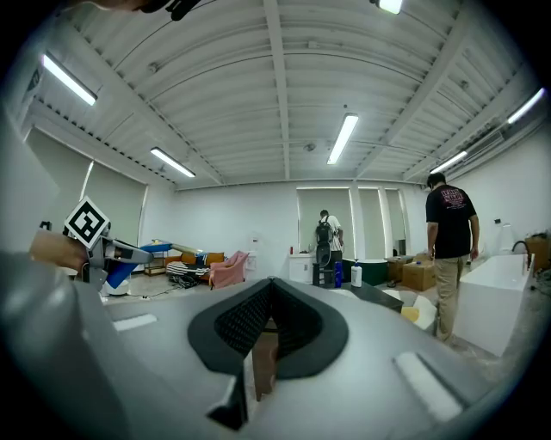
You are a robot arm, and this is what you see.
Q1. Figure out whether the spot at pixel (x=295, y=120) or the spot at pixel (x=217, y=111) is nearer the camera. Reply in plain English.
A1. Between the spot at pixel (x=217, y=111) and the spot at pixel (x=295, y=120), the one that comes first in depth is the spot at pixel (x=217, y=111).

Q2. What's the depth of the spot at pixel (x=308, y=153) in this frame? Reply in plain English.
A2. The z-distance from the camera to the spot at pixel (x=308, y=153) is 8.1 feet.

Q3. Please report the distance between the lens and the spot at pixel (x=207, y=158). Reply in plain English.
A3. The estimated depth of the spot at pixel (x=207, y=158) from the camera is 8.3 feet.

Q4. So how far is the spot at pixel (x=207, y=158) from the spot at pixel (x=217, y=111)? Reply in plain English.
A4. The 3D distance between the spot at pixel (x=207, y=158) and the spot at pixel (x=217, y=111) comes to 4.3 feet.

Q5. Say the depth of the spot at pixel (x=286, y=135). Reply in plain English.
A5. Seen from the camera, the spot at pixel (x=286, y=135) lies at a depth of 6.0 feet.

